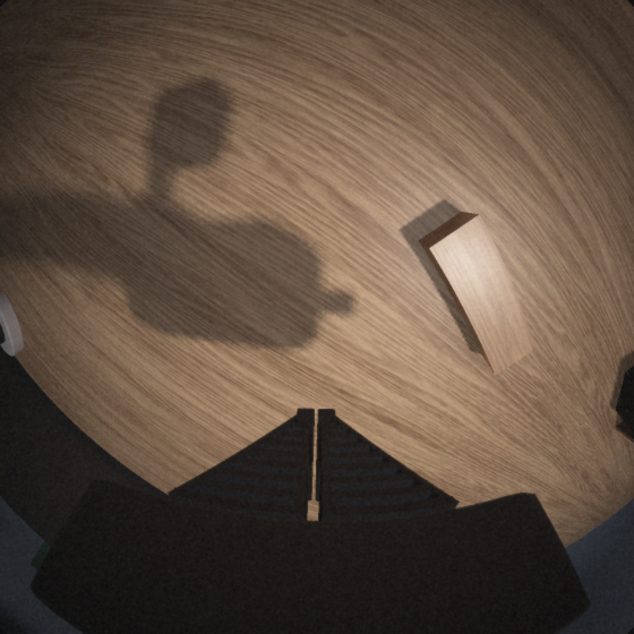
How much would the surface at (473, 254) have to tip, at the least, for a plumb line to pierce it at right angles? Around 0 deg
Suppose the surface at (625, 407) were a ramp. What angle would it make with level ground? Around 90 deg
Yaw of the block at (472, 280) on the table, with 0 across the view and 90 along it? Around 52 deg
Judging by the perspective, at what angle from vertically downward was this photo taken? Around 25 deg
